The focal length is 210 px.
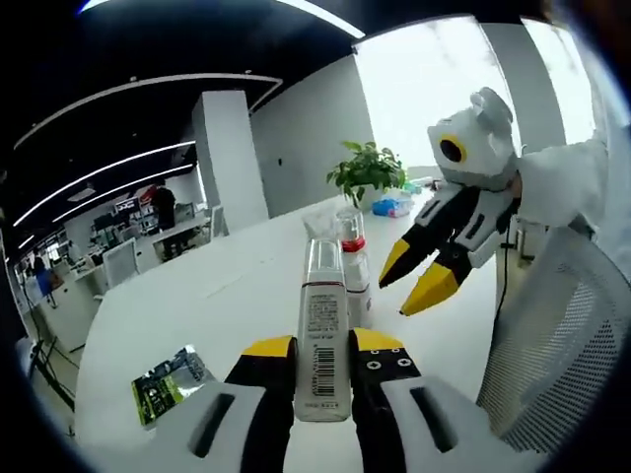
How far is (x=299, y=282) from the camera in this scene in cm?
47.5

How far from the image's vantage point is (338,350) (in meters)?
0.094

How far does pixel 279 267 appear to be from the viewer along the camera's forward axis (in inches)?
22.59

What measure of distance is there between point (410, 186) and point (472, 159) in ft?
3.842

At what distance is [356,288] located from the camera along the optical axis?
0.834ft

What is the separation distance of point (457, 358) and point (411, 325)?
9.5 centimetres

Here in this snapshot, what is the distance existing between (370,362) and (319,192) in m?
3.227

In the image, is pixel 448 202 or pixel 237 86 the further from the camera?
pixel 237 86

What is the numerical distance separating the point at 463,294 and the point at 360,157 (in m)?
0.841

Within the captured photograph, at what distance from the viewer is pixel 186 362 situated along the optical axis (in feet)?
0.822

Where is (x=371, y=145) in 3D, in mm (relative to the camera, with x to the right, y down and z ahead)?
(283, -497, 1041)

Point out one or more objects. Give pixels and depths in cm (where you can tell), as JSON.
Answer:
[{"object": "mesh chair", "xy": [562, 365]}, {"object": "white worktop", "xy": [196, 305], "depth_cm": 43.1}, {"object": "bottle", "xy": [322, 336], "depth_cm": 10.0}, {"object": "small green packet", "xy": [163, 386]}]

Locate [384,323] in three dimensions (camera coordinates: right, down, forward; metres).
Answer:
(0.101, 0.136, 0.295)

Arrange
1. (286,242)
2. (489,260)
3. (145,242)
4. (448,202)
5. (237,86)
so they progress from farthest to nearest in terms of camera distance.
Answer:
(237,86), (145,242), (286,242), (489,260), (448,202)

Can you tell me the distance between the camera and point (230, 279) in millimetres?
550

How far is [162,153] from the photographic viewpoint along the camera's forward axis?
11.974 feet

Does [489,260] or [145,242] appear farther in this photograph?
[145,242]

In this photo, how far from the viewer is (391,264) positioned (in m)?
0.180
